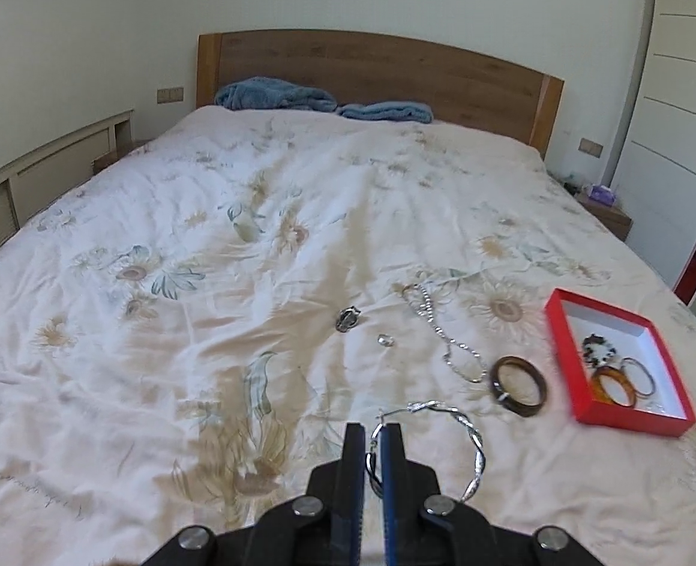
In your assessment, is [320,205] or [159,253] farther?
[320,205]

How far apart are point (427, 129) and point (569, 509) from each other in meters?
1.375

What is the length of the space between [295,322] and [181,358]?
0.132 metres

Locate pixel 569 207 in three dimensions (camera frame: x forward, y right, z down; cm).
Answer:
(104.1, 71.7, -27.2)

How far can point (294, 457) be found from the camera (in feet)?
0.930

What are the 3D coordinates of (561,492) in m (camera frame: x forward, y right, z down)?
(0.257, 0.197, 0.187)

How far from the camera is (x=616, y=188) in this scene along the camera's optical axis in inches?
67.39

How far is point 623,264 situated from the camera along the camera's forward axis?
0.705m

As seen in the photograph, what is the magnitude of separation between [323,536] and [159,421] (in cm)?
26.8

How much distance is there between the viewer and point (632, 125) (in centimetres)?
152.1

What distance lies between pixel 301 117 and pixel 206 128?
14.71 inches

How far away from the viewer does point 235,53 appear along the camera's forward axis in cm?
155.7

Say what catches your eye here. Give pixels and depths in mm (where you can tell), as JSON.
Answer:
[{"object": "floral bedspread", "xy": [139, 383], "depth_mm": 307}, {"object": "beaded bracelet", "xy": [600, 349]}, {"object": "small ring", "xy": [385, 340]}, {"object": "amber bangle", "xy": [614, 388]}, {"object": "thin silver bangle", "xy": [642, 376]}, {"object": "dark brown bangle", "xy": [519, 394]}]

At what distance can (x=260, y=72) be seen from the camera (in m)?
1.608

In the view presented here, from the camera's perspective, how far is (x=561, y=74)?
1.511 metres

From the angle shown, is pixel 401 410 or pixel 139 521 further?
pixel 401 410

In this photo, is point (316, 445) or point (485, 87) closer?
point (316, 445)

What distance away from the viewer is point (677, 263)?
1207 mm
